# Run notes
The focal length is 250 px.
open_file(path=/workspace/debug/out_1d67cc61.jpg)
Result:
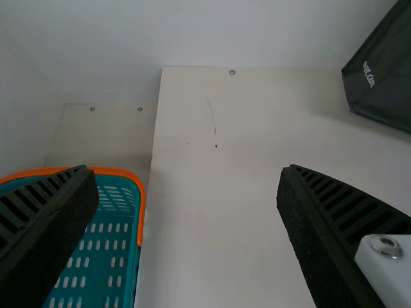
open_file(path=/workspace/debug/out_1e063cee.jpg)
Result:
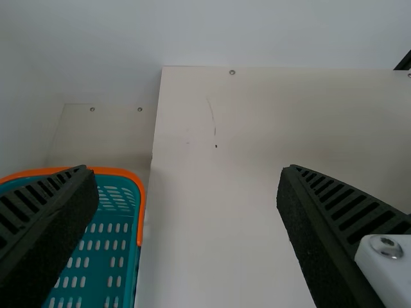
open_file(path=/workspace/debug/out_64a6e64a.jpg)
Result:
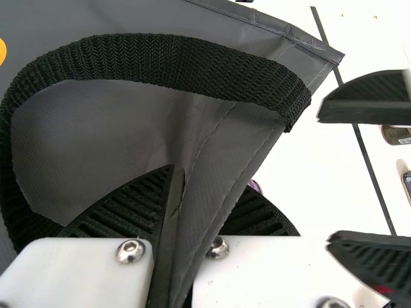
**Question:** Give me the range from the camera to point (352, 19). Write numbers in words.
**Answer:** Fifty-nine centimetres.

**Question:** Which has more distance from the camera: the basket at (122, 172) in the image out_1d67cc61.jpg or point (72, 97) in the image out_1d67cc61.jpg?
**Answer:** Point (72, 97) in the image out_1d67cc61.jpg.

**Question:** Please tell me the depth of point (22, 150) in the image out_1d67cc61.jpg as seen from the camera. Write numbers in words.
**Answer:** Fifty-eight centimetres.

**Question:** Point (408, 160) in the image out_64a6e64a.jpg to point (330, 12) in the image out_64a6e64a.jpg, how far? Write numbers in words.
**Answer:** Thirty-eight centimetres.

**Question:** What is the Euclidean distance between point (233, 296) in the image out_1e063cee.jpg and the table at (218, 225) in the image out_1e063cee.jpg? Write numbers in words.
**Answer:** Eleven centimetres.

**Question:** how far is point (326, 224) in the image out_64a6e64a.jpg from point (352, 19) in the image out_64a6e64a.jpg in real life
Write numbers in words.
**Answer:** Forty-eight centimetres.

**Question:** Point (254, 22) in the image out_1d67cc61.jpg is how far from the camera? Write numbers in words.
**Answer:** Fifty-one centimetres.

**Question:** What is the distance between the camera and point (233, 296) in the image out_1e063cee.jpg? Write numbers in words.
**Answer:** Thirty-eight centimetres.

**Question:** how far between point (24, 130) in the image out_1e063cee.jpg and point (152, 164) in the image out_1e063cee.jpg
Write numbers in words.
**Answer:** Thirty-four centimetres.

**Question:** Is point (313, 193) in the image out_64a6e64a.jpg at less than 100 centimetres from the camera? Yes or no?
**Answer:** Yes.

